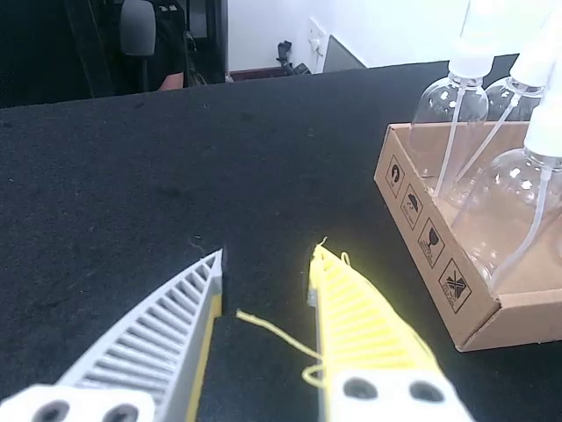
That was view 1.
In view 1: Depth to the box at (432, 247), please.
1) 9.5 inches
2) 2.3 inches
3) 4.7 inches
1
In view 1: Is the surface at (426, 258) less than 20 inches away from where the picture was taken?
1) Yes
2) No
1
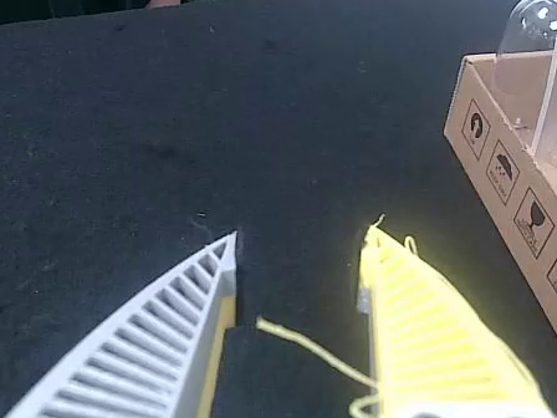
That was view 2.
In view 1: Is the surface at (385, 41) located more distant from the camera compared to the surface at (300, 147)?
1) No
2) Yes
2
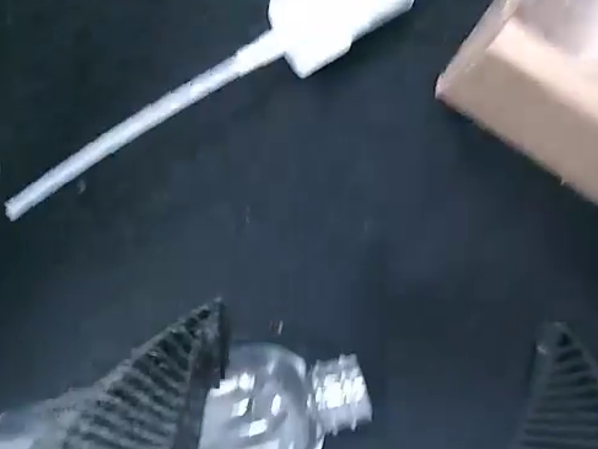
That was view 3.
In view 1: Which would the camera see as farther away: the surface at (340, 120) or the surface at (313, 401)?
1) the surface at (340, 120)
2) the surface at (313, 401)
1
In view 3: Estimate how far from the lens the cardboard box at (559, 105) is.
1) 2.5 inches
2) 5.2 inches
2
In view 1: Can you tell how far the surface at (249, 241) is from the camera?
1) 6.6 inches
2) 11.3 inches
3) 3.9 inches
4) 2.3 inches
2
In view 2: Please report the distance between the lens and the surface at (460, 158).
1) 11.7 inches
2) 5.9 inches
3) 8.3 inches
1
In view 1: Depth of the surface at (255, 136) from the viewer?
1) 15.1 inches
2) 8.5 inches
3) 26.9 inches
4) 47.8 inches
1
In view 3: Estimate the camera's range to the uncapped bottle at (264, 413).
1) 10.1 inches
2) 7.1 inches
2
